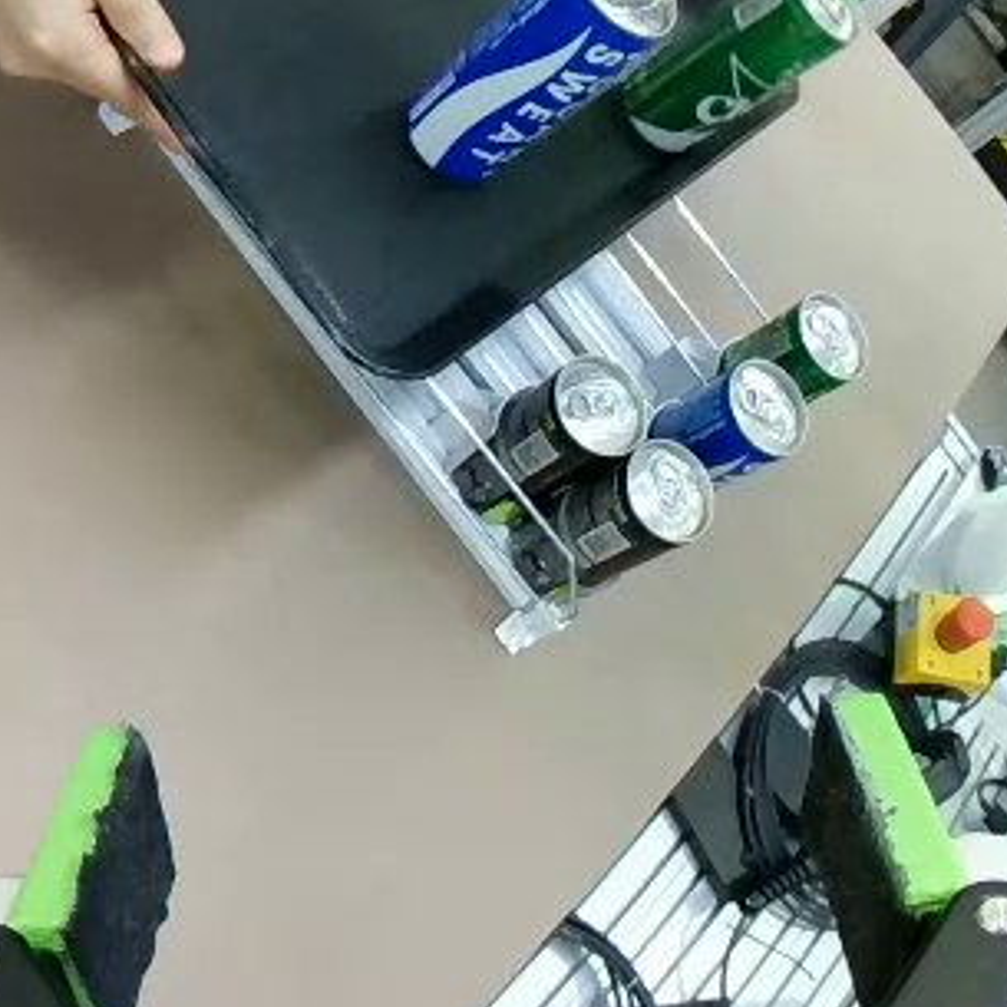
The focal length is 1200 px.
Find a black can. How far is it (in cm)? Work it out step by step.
Position in the image: (635, 510)
Edges: (588, 480), (637, 562)
Size in the image = sqrt((637 - 588)^2 + (562 - 480)^2) = 96 px
Real size: about 4.7 cm
Distance = focal length * real size / size in the image = 1200 * 4.7 / 96 = 58.8 cm
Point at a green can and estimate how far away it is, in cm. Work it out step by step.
Position in the image: (817, 341)
Edges: (776, 320), (822, 393)
Size in the image = sqrt((822 - 776)^2 + (393 - 320)^2) = 86 px
Real size: about 4.6 cm
Distance = focal length * real size / size in the image = 1200 * 4.6 / 86 = 64.2 cm
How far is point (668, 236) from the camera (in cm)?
80.0
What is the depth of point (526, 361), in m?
0.699
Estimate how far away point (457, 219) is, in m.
0.562
